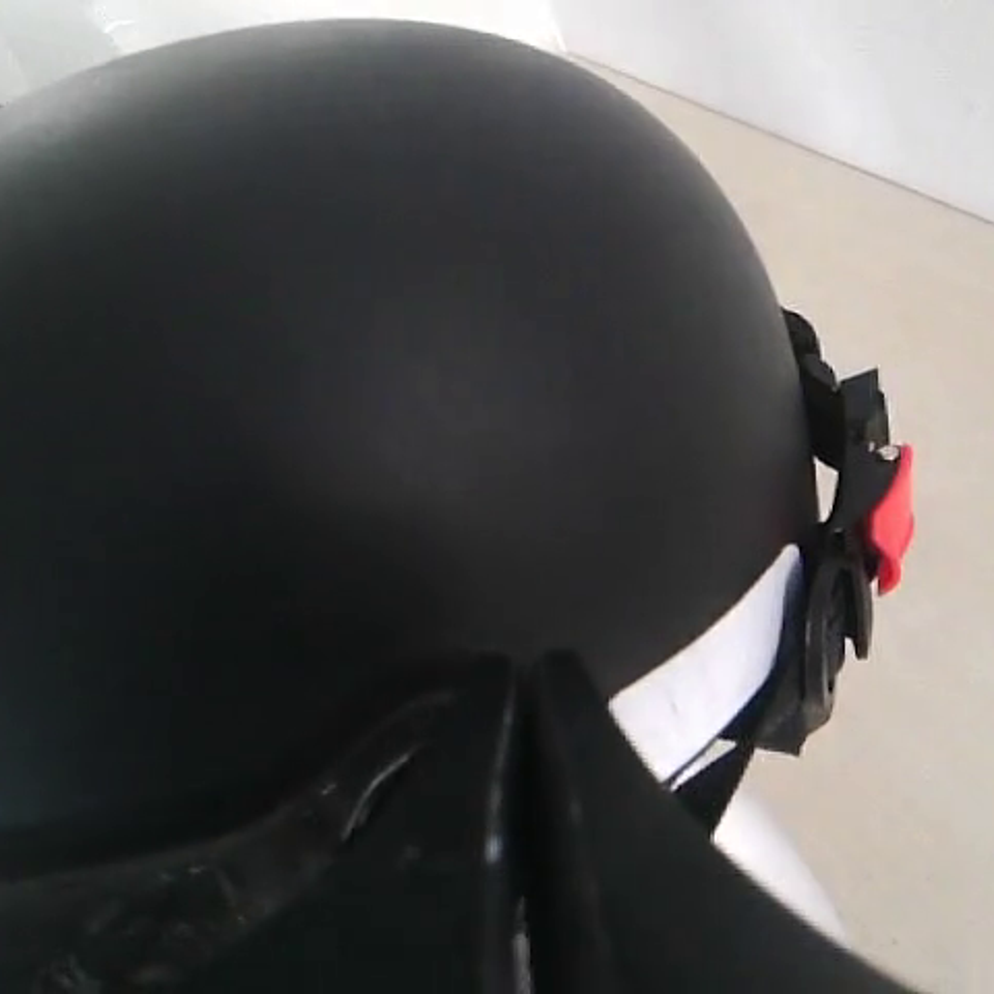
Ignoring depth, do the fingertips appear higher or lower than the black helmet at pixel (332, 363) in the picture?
lower
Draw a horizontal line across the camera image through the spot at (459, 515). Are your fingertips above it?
no
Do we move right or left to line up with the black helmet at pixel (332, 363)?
left
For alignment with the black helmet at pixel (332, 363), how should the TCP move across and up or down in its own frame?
2.3 cm left, then 4.0 cm up
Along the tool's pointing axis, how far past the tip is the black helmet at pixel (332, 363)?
~1.6 cm
